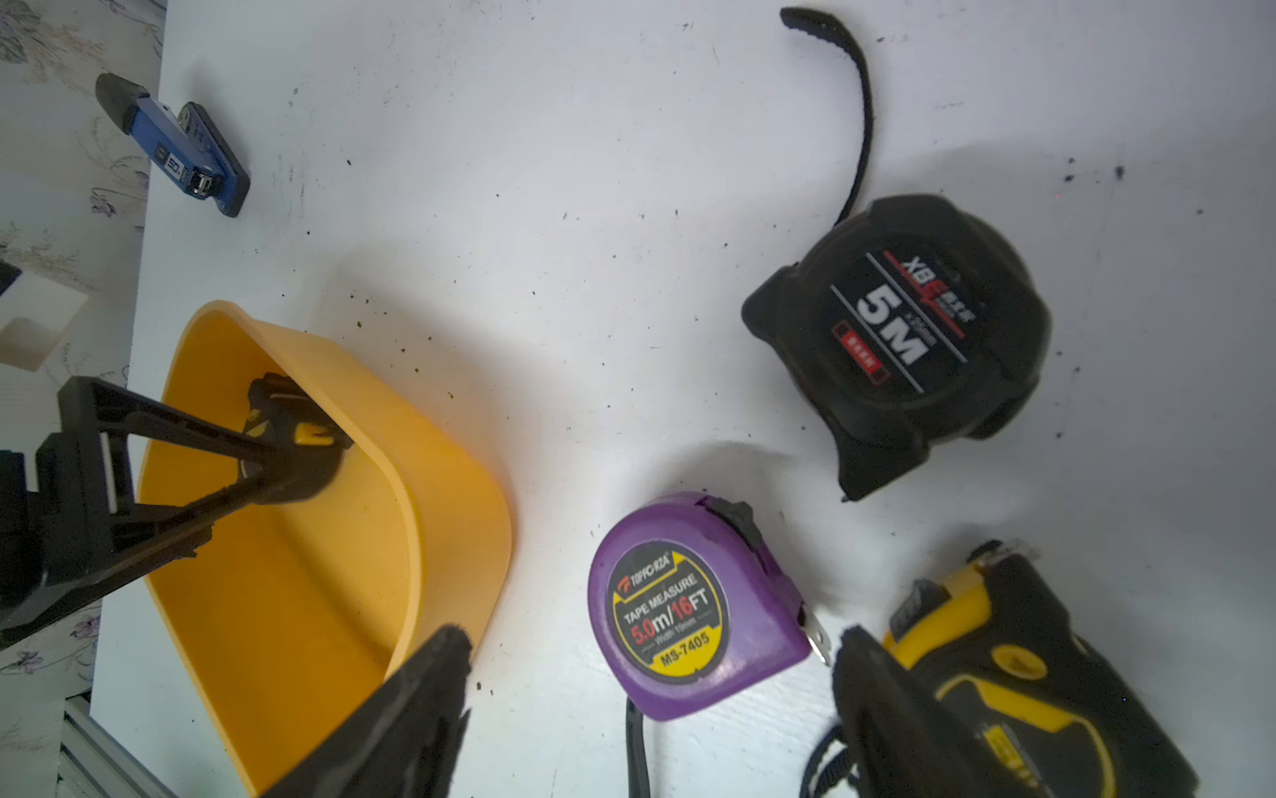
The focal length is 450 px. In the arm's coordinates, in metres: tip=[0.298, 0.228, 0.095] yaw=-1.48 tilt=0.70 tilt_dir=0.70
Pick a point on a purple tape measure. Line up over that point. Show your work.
Purple tape measure: at (702, 622)
Spot straight below the gripper: (719, 578)
Gap right in the image ≈ -0.006 m
Gap up in the image ≈ -0.013 m
Image right, in the arm's axes = (cos(yaw), sin(yaw)) = (cos(-1.48), sin(-1.48)) = (0.091, -0.996)
Image up, in the arm's axes = (-sin(yaw), cos(yaw)) = (0.996, 0.091)
Move = gap right · image right + gap up · image up = -0.006 · (0.091, -0.996) + (-0.013) · (0.996, 0.091) = (-0.013, 0.005) m
Goal = tip + move = (0.298, 0.228) + (-0.013, 0.005) = (0.285, 0.233) m
Length of the move = √((-0.013)² + 0.005²) = 0.014 m
Lined up already (within 0.02 m)? 0.014 < 0.02, so yes
